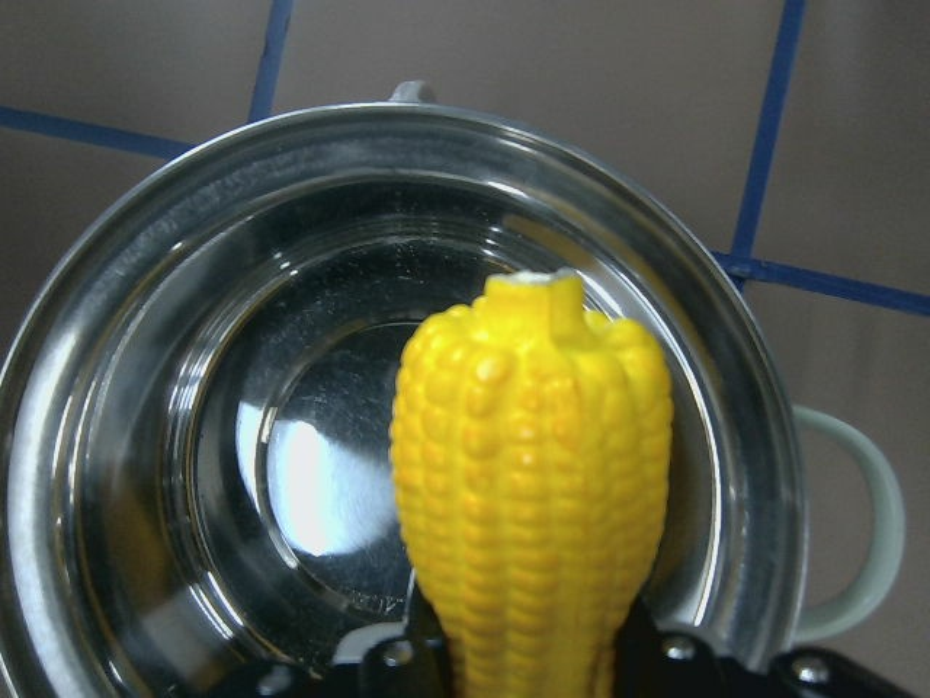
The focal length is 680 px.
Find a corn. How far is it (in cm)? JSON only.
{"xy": [531, 428], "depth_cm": 12.0}
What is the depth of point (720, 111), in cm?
32.8
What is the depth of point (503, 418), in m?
0.121
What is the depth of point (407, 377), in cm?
13.3
